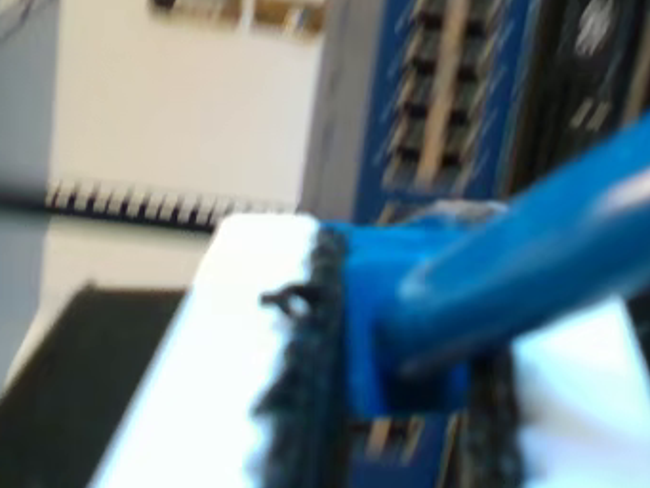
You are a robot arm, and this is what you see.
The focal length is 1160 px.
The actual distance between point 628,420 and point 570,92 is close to 276 mm.
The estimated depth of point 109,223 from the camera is 1201 mm.
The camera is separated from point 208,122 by 2863 mm.
